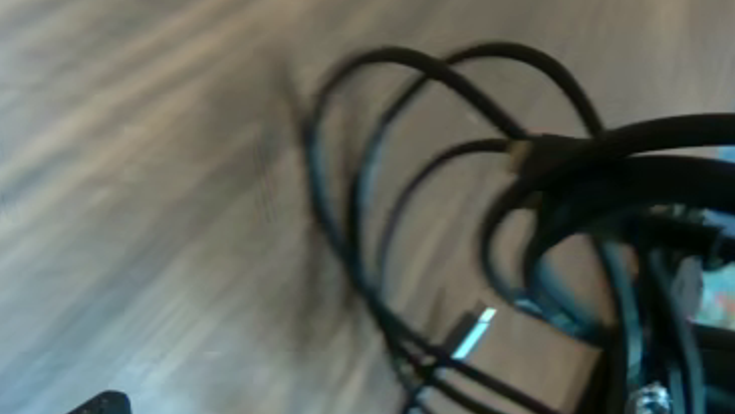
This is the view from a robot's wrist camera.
Q: Quick one: the spot at column 438, row 380 nearer the lens than the spot at column 290, row 51?
A: Nope.
Q: Tell which is farther away: the spot at column 129, row 91 or the spot at column 627, row 87.
A: The spot at column 627, row 87.
Q: How far away does the spot at column 400, row 354 sit from the point where this was shot? Report lengths in mm.
A: Approx. 272mm.
Q: Work out whether the spot at column 486, row 402 or the spot at column 713, row 15 is the more distant one.
A: The spot at column 713, row 15.
Q: Taking depth into account, what's the distance between the spot at column 129, row 91 and the spot at column 713, row 15? Report lengths in mm.
A: Approx. 562mm.
